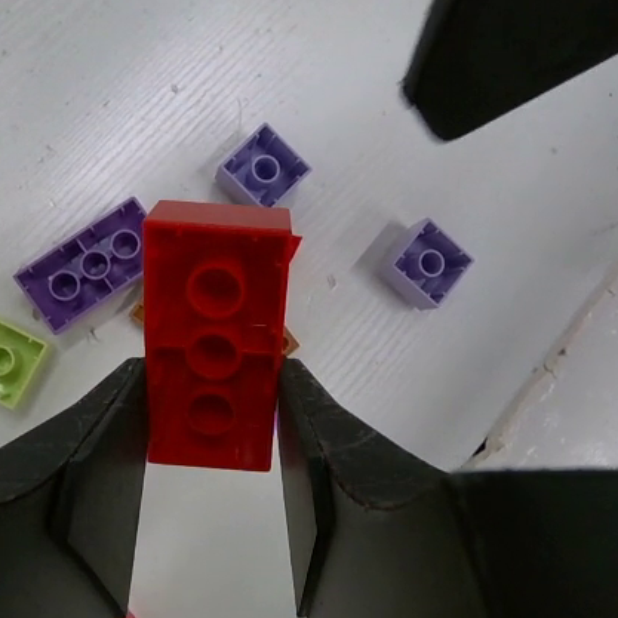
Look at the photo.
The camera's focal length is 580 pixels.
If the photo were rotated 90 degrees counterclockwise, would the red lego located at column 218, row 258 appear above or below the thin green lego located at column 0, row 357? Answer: above
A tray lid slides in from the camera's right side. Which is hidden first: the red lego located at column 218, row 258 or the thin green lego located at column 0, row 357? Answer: the red lego
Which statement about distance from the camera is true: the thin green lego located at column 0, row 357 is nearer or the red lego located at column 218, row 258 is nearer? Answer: the red lego is nearer
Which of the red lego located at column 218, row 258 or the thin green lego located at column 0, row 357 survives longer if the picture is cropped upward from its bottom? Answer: the red lego
